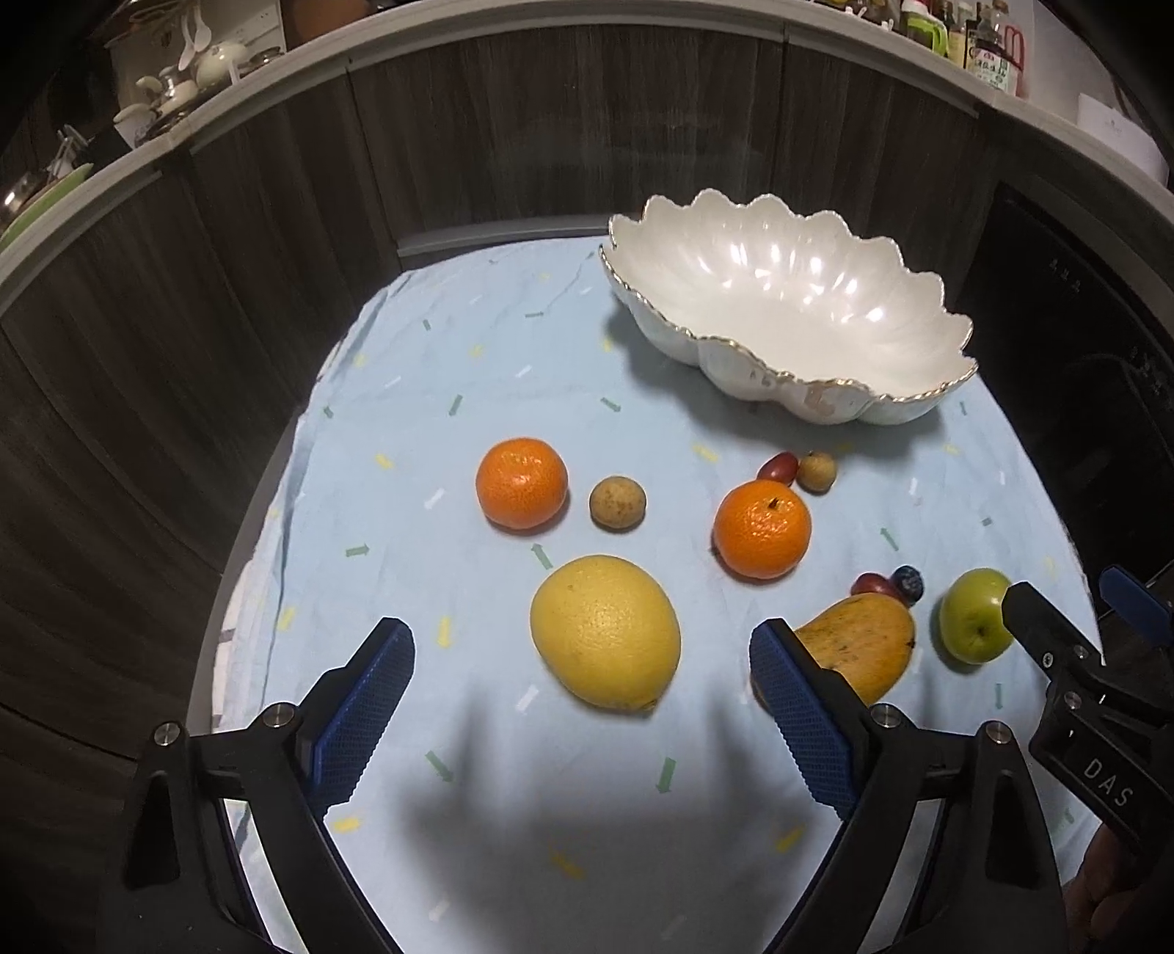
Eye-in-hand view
the yellow citrus breadth (m):
0.06
the light blue cloth depth estimate (m):
0.29
farther of the white scalloped bowl and the mango:
white scalloped bowl
